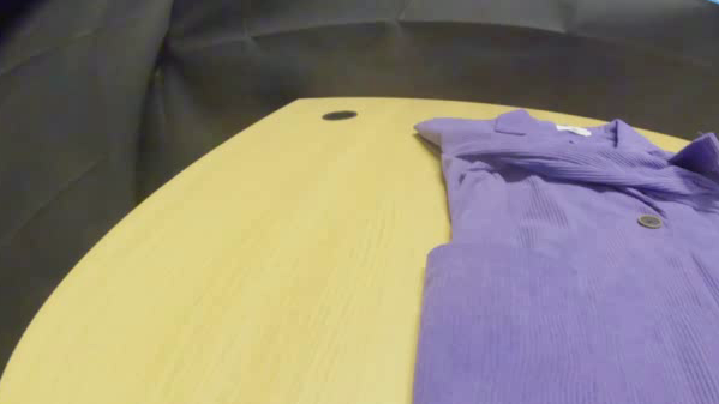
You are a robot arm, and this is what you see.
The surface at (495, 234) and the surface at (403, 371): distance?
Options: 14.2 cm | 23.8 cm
14.2 cm
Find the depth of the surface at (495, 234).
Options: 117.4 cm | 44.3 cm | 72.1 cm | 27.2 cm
27.2 cm
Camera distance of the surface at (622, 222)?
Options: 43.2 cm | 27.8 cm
27.8 cm
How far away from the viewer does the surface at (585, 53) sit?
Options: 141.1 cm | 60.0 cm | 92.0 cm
60.0 cm
